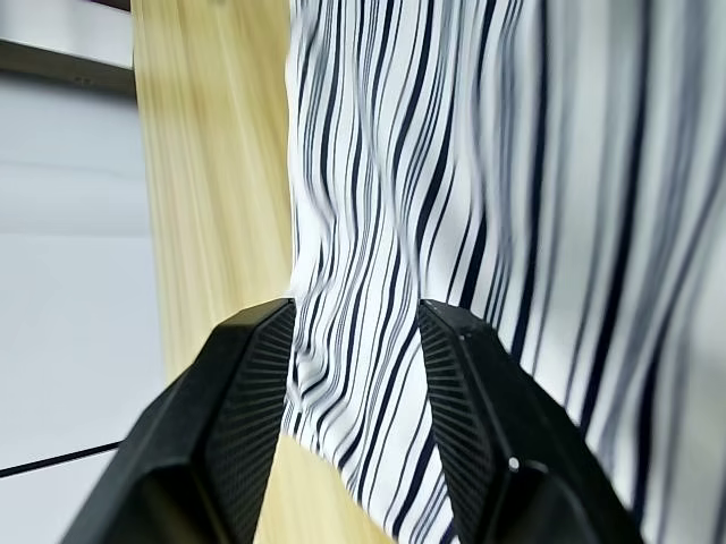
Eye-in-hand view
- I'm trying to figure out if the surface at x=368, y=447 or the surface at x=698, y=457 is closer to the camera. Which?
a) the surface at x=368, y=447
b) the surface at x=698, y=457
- b
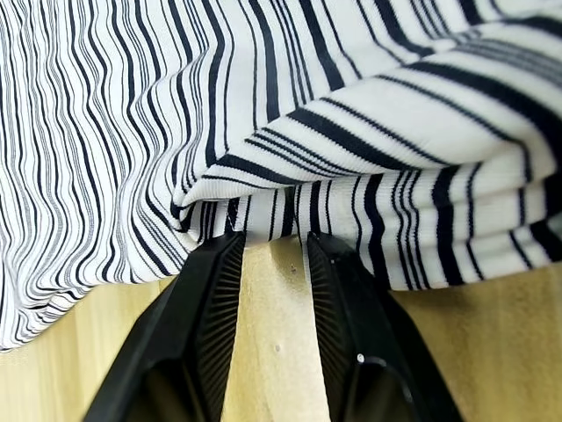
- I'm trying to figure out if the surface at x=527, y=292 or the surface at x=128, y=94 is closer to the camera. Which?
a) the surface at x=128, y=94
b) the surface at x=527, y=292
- b
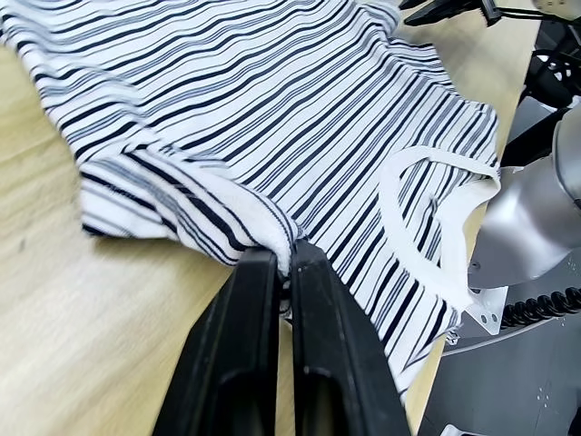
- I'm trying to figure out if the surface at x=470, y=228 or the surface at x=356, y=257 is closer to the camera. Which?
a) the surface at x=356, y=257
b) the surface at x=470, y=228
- a
